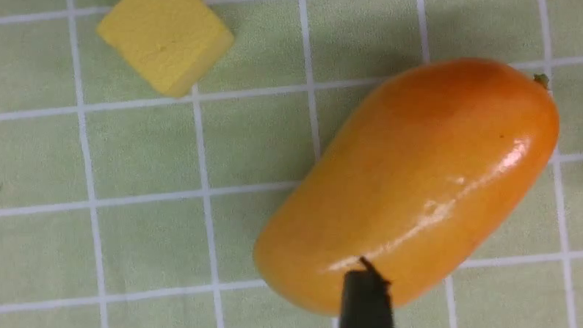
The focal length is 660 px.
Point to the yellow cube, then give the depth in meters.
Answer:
[166,34], 0.240 meters

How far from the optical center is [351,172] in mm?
230

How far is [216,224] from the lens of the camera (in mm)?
279

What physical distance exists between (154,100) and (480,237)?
14.2 cm

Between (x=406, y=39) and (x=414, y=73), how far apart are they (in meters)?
0.04

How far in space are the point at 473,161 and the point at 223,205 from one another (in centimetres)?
10.7

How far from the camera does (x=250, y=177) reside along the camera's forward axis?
0.912 ft

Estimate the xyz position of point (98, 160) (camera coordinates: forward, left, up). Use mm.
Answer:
(279, 82, 2)

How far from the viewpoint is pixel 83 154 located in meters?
0.28

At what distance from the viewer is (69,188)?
0.28 meters

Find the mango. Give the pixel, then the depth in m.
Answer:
(405, 181), 0.222 m

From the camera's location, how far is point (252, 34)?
27.8 cm

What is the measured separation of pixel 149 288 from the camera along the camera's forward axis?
0.916 feet

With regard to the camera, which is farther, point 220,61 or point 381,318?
point 220,61

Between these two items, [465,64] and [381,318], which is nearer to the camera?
[381,318]

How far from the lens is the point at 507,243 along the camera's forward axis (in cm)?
27.8

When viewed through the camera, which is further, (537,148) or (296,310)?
(296,310)

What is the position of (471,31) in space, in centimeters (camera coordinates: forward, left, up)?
(27.7, -7.4, 5.5)

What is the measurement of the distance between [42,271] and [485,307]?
0.611 feet
